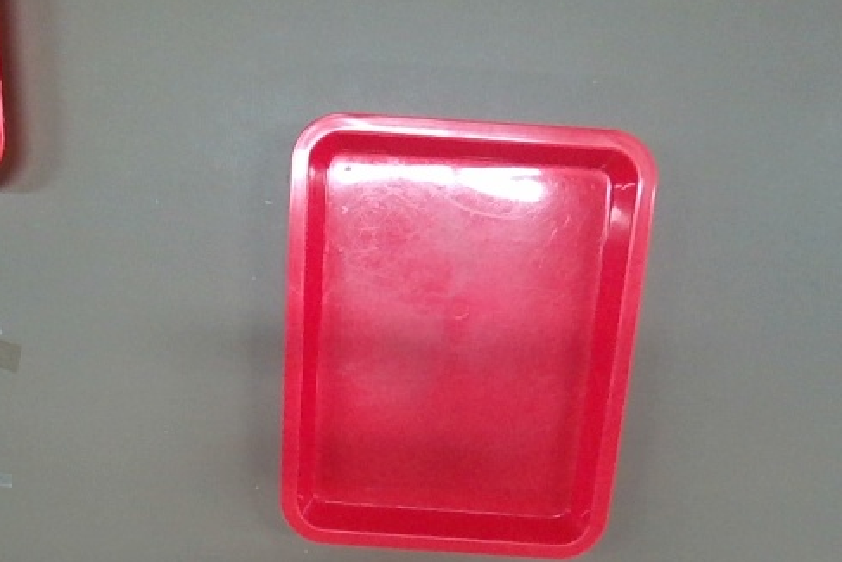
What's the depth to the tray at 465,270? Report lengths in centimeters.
52.1 centimeters

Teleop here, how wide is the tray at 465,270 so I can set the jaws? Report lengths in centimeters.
26.0 centimeters

